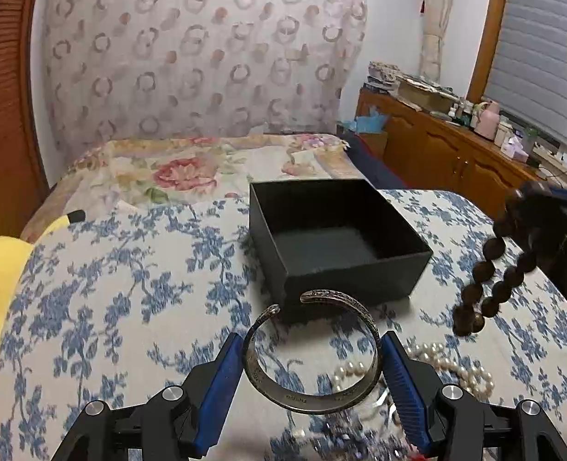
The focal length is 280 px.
[request] the purple hair ornament seen at (359, 447) further from lens than the open black box seen at (336, 238)
[reply] nope
[request] Please identify which of the beads seen at (488, 271) and the wooden dresser seen at (451, 155) is nearest the camera.
[reply] the beads
[request] How far is the open black box seen at (336, 238) located from the wooden dresser seen at (451, 155)?
[reply] 56.7 inches
[request] From where this photo was taken, how far away is the cloth seen at (129, 321)?
[reply] 7.9 inches
[request] Order the spot at (374, 67) and the spot at (110, 235) by distance to the camera: which is closest?
[reply] the spot at (110, 235)
[request] Tell me the distance from the viewpoint to the spot at (83, 336).
[reply] 7.1 inches
[request] Estimate the distance from the camera to the spot at (452, 430).
[reply] 2.0 inches
